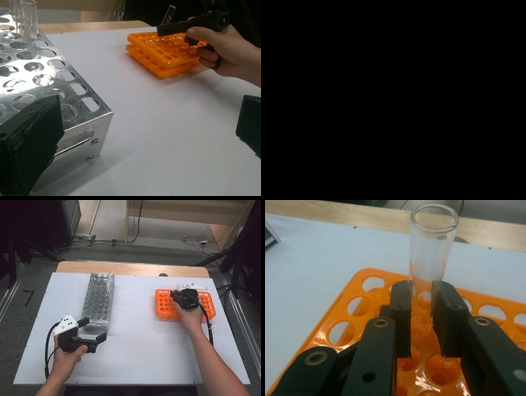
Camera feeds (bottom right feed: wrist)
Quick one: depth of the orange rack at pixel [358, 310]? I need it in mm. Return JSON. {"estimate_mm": 131}
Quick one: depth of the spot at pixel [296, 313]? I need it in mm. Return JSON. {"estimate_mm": 195}
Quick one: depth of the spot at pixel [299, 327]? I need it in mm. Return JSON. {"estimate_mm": 183}
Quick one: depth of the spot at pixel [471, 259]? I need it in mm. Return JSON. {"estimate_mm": 213}
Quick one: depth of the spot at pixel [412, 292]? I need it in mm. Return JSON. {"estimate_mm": 84}
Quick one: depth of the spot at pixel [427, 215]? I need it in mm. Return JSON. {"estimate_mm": 66}
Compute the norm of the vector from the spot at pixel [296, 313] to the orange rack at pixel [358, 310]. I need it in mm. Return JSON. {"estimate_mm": 100}
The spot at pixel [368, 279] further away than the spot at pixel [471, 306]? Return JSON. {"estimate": true}
